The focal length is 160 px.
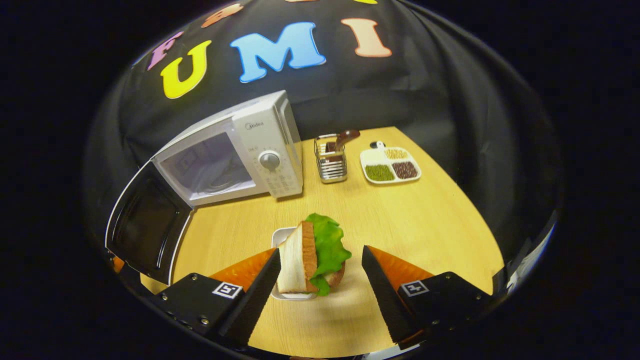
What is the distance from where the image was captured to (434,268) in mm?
193

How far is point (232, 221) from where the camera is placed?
14.59 inches

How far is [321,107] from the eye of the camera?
0.544 m

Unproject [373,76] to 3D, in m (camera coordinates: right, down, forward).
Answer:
(0.210, -0.479, 0.471)

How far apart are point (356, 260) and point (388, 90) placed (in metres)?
0.672

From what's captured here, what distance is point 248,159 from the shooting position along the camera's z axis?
1.097 feet

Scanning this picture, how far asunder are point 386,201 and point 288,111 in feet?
1.200

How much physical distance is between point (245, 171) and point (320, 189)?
22.8 centimetres

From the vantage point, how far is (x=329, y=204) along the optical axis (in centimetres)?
36.3

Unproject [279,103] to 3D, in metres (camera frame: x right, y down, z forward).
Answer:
(-0.090, -0.199, 0.301)

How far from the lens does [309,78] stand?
46.9 cm

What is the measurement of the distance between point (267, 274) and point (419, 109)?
78.9cm

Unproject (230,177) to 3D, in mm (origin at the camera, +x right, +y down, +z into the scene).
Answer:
(-278, -21, 436)

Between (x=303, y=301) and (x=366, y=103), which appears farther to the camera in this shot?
(x=366, y=103)

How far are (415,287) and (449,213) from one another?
0.316 m

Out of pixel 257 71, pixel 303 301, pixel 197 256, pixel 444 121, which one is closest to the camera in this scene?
pixel 303 301

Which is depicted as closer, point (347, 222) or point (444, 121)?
point (347, 222)

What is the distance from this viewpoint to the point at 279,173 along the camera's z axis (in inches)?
13.21

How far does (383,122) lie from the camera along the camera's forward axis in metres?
0.586

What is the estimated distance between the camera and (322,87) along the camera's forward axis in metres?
0.497

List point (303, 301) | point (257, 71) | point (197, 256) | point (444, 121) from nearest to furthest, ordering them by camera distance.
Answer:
point (303, 301) → point (197, 256) → point (257, 71) → point (444, 121)

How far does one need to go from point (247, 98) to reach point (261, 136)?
1.285ft

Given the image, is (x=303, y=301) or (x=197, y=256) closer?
(x=303, y=301)
